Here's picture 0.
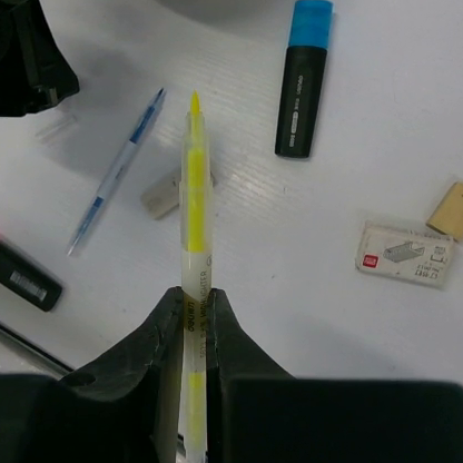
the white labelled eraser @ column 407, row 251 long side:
54 mm
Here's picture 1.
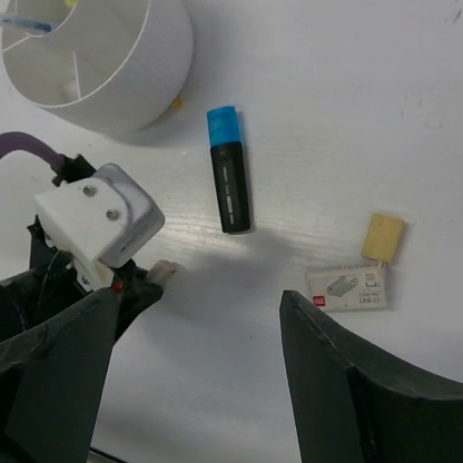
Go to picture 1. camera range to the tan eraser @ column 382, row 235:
307 mm
